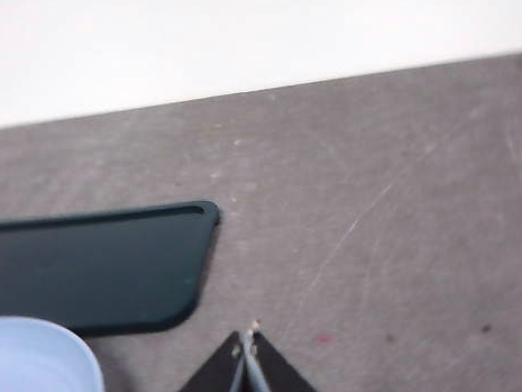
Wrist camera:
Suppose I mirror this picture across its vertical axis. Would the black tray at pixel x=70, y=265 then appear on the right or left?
right
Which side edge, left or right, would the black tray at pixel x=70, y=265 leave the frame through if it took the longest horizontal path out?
right
